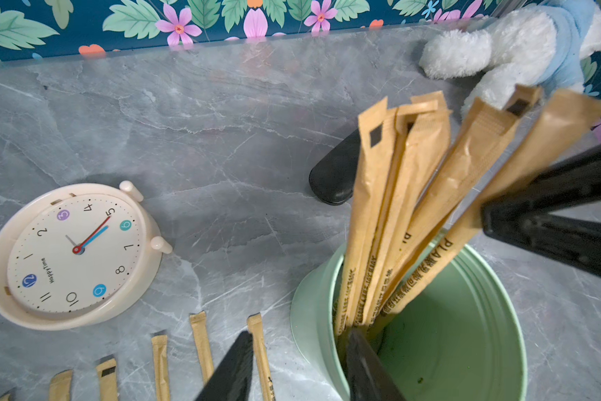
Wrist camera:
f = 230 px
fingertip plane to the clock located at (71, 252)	0.113 meters
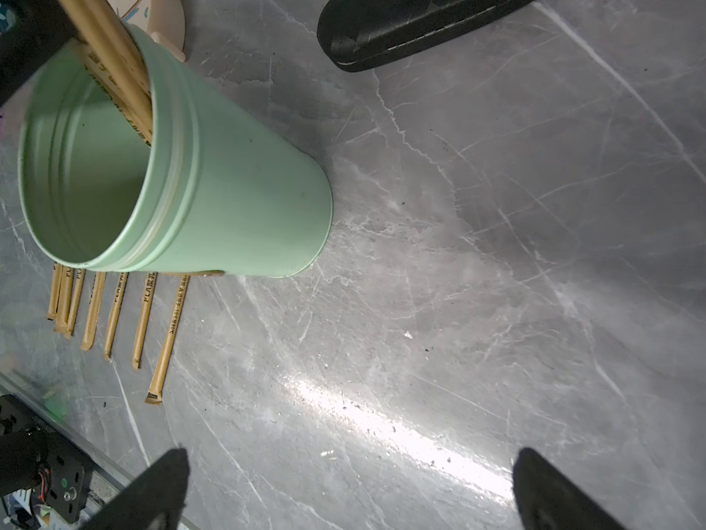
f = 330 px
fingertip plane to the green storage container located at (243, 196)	0.110 meters
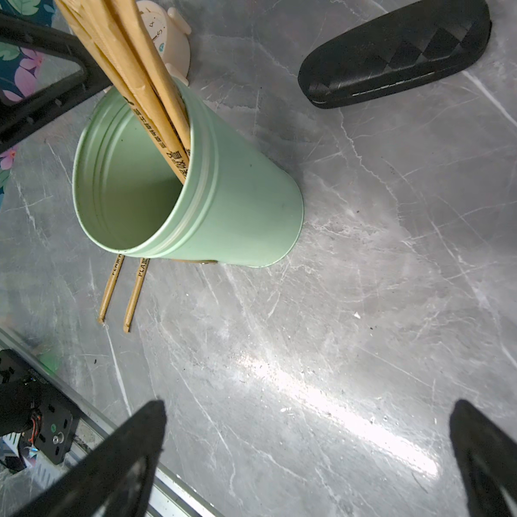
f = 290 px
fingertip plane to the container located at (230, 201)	0.122 meters
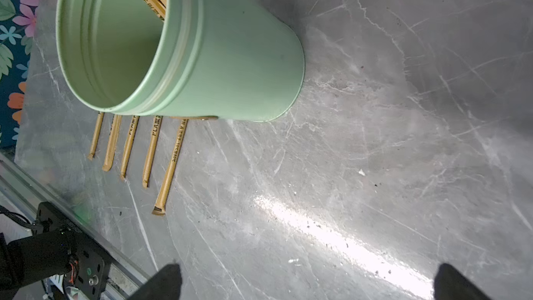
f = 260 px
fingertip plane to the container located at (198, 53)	0.080 meters
